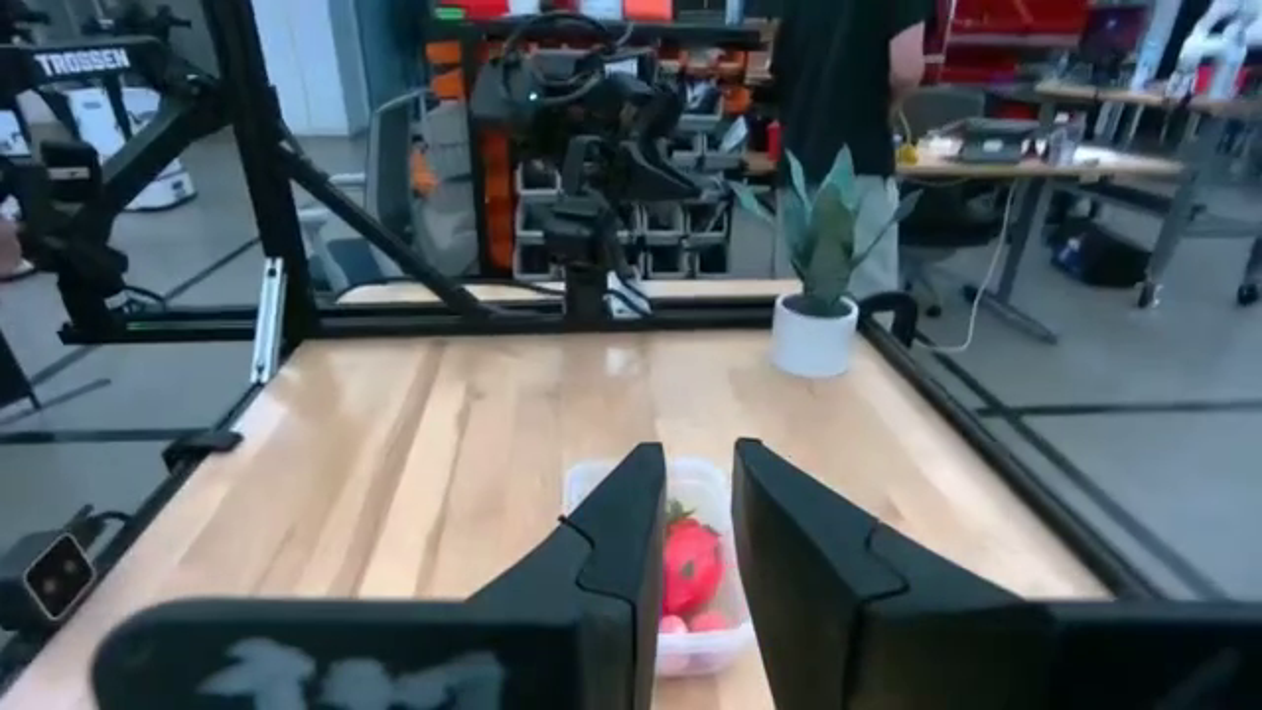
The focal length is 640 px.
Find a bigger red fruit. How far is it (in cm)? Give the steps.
Pixel: (691, 551)
Endpoints: (693, 523), (693, 612)
Size in the image = 612 - 523 = 89 px
True size ≈ 5.9 cm
Depth = focal length * true size / size in the image = 640 * 5.9 / 89 = 42.4 cm
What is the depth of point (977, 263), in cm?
353.2
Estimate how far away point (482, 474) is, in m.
0.567
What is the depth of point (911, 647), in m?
0.049
